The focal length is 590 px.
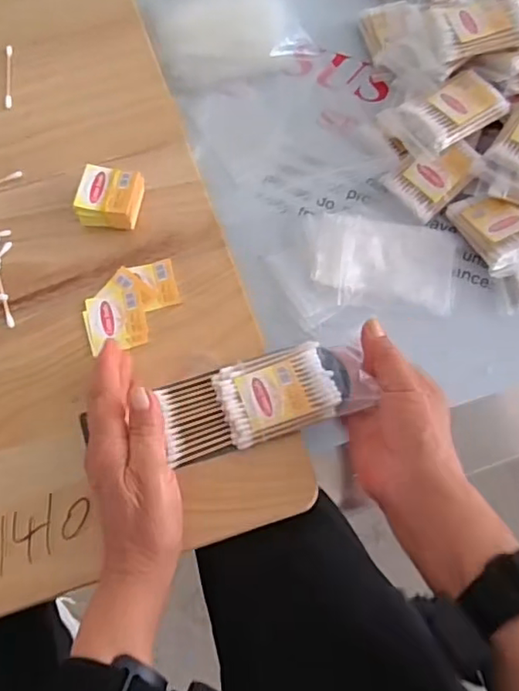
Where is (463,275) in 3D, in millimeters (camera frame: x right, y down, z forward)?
(175, -62, 522)

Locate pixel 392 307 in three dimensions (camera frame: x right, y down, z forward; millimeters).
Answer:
(112, -33, 509)

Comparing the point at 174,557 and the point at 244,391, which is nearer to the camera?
the point at 174,557

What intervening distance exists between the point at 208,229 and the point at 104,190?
3.44 inches

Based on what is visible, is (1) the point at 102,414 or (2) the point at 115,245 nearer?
(1) the point at 102,414

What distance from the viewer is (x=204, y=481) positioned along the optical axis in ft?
1.326

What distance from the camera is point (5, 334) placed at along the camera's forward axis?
436 mm

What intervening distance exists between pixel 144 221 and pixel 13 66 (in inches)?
8.06

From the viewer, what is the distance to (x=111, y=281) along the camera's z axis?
450mm

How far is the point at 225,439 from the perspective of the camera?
0.412 meters

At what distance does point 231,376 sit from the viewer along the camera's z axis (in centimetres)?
41.8

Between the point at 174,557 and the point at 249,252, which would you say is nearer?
the point at 174,557

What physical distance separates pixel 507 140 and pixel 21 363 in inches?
16.92

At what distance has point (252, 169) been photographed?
555mm

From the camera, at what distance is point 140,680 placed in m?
0.299

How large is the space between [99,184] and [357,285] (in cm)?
22.8

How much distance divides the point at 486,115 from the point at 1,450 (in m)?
0.469

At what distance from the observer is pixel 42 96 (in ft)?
1.671

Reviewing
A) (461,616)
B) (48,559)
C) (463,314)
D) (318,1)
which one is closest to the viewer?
(461,616)

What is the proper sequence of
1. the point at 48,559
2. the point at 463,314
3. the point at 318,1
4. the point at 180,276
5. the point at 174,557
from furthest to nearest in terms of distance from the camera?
1. the point at 318,1
2. the point at 463,314
3. the point at 180,276
4. the point at 48,559
5. the point at 174,557

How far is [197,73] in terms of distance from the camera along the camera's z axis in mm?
559

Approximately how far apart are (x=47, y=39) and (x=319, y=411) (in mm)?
419

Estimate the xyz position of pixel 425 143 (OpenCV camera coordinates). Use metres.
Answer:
(0.140, -0.172, 0.505)
